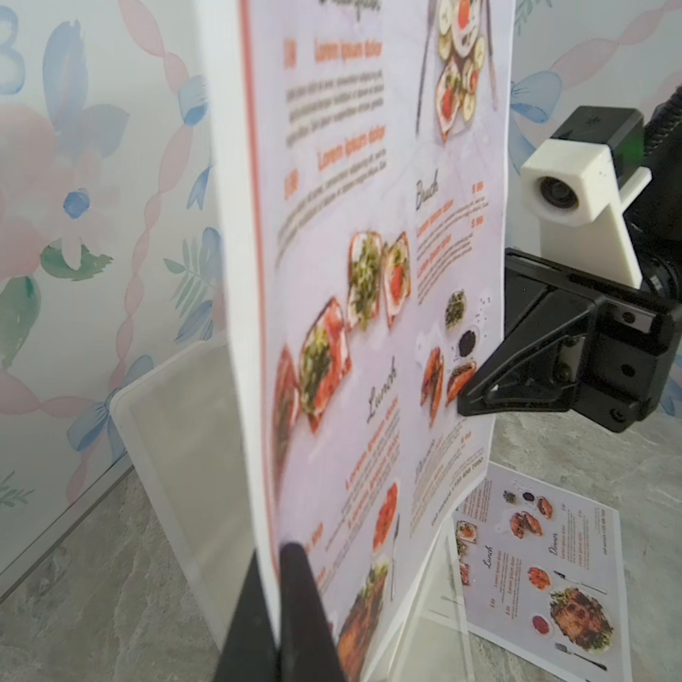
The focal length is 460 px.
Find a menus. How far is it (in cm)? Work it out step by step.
Pixel: (538, 540)
Edge pixels: (464, 591), (623, 579)
Span in the image = √((623 - 464)² + (591 - 579)²) = 159 px
True span ≈ 18.2 cm
Distance from the camera = focal length × true span / span in the image = 460 × 18.2 / 159 = 52.7 cm
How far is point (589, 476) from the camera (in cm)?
60.6
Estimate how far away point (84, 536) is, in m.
0.55
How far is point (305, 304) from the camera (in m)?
0.09
